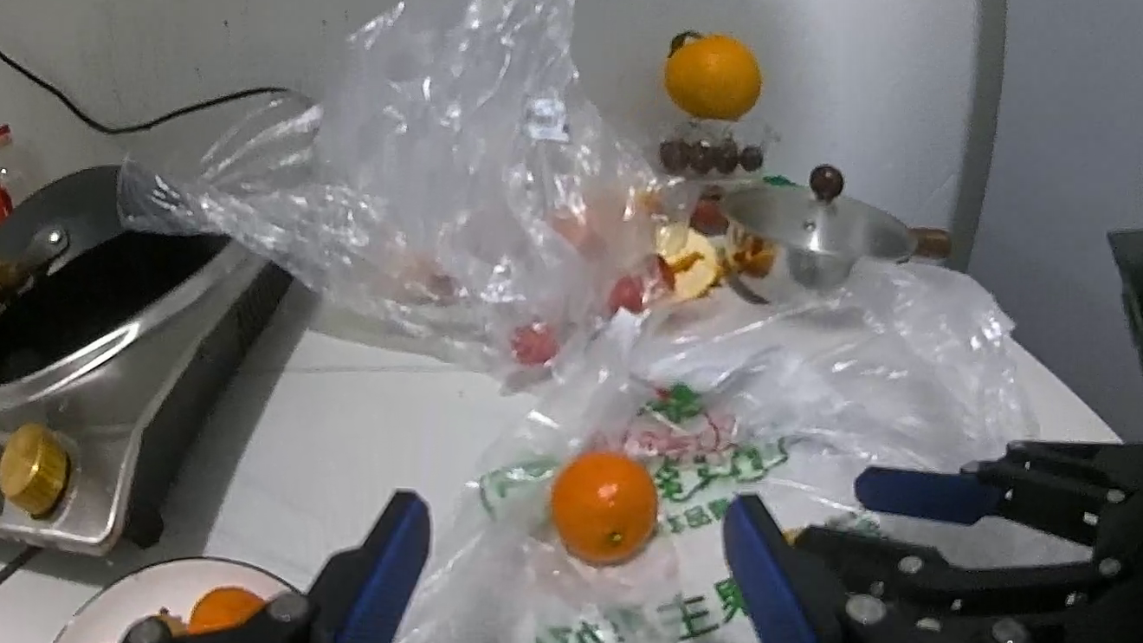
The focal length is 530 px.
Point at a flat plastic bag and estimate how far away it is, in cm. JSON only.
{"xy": [662, 641], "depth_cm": 18.4}
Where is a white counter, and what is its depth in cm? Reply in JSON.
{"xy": [368, 414], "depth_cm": 30.5}
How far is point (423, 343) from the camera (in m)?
0.361
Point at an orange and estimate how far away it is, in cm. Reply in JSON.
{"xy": [603, 507], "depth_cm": 20.0}
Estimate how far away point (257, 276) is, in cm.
30.4
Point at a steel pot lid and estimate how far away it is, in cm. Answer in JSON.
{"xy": [823, 232], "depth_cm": 37.8}
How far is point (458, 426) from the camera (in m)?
0.296
